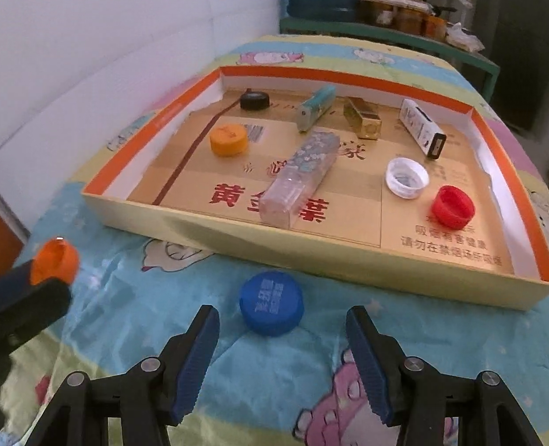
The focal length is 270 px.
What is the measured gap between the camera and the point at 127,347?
0.115m

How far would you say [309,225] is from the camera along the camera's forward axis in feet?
0.521

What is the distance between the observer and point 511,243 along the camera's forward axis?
139 millimetres

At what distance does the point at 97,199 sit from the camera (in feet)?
0.461

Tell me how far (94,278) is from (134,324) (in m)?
0.047

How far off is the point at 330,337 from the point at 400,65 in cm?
49.9

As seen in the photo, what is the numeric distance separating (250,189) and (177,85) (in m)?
0.297

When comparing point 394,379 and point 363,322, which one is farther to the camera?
point 363,322

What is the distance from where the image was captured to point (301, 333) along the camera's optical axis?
11.9 cm

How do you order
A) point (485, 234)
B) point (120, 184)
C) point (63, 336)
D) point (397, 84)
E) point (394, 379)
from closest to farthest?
point (394, 379), point (63, 336), point (485, 234), point (120, 184), point (397, 84)

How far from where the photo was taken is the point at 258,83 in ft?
0.944

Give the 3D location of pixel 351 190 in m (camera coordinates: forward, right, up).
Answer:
(0.175, 0.051, 0.022)

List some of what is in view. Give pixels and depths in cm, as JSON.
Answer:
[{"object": "orange cap", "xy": [55, 261], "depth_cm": 10.3}, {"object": "blue cap", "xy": [271, 302], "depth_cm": 11.7}]

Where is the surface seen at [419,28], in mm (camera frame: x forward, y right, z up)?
(686, 503, 711)

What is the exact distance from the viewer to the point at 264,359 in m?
0.112

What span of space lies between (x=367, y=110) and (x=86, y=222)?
0.809ft

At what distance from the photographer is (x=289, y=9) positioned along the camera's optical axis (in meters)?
0.763
